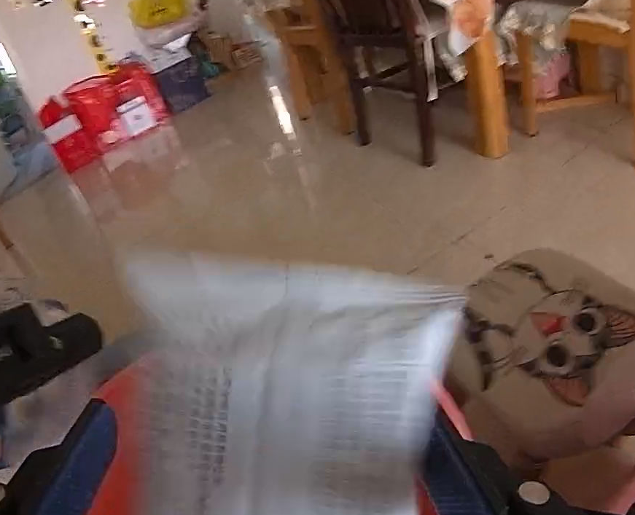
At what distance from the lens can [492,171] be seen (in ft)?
4.00

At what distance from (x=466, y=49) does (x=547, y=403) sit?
101.3cm

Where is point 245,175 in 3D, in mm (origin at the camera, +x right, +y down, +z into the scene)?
(-267, -309, 1647)

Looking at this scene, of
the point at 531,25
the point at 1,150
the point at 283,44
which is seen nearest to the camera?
the point at 531,25

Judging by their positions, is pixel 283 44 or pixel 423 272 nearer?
pixel 423 272

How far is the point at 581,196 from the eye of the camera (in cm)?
103.7

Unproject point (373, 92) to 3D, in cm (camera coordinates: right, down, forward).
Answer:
(25.8, -72.2, 185.8)

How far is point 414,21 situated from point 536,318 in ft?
2.92

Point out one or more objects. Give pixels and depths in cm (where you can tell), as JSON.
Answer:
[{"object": "cat-print stool", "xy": [552, 349], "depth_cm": 43.9}, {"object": "white printed packet", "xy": [289, 465]}]

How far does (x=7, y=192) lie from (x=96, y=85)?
1255mm

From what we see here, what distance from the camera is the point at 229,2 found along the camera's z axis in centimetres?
292.9

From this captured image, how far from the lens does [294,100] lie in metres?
2.00

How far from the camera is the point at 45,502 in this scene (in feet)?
0.20

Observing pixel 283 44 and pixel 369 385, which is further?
pixel 283 44

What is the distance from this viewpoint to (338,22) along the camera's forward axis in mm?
1289

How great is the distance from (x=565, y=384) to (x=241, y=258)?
96.3 cm

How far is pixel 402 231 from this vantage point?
1121mm

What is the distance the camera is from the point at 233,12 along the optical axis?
2982 mm
